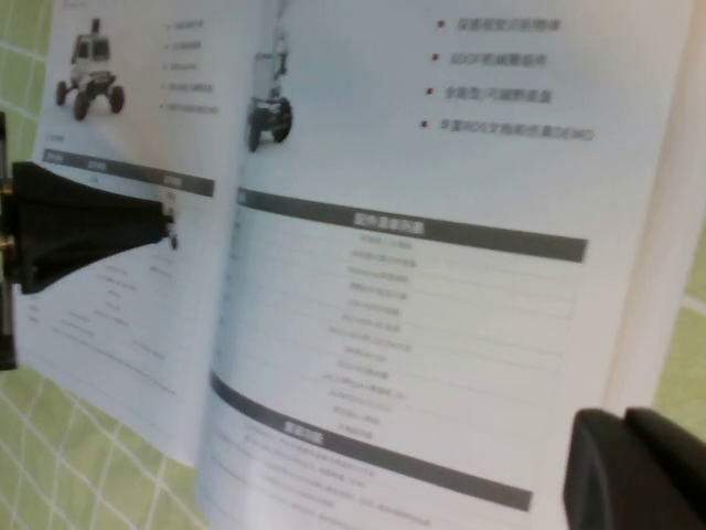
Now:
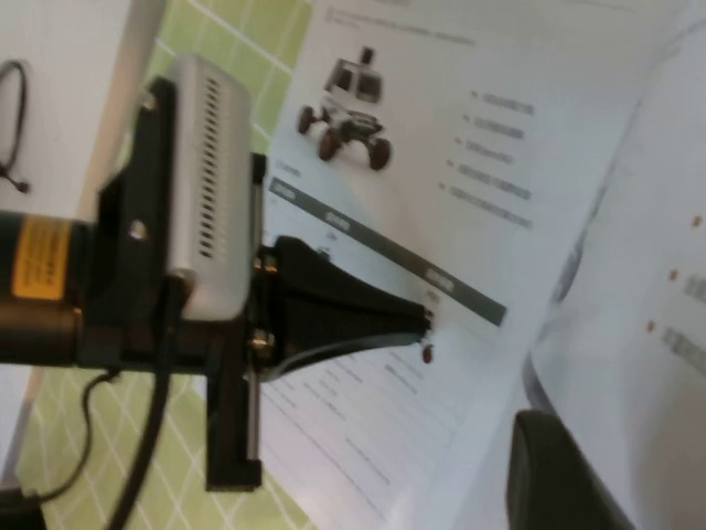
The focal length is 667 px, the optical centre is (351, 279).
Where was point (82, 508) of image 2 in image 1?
out of view
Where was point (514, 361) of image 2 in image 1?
[228, 219]
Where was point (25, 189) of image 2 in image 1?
out of view
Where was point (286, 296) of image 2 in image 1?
[20, 199]
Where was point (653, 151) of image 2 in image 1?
[275, 26]
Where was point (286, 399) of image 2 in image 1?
[84, 331]
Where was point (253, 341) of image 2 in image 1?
out of view
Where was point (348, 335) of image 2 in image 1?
[86, 226]
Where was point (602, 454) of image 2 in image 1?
[280, 254]
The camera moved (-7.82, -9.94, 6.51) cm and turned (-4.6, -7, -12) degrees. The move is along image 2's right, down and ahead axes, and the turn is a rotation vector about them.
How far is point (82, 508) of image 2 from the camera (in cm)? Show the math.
In image 1: out of view, so can't triangulate
Depth by eye ≈ 54.5 cm
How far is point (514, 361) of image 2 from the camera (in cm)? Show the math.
In image 1: (228, 219)
Lens distortion: small
Without the rotation = (228, 219) rotated by (4.6, 7, 12) degrees = (330, 150)
Shift in y = 150 − 361 = -211 px
Pixels from centre = 150 − 279 = -129 px
Depth = (focal length × move down − pixels from centre × move ahead) ÷ shift = (667 × (-9.94) − (-129) × 6.51) ÷ (-211) = (-6629.98 − (-839.79)) ÷ (-211) = -5790.19 ÷ (-211) = 27.4 cm
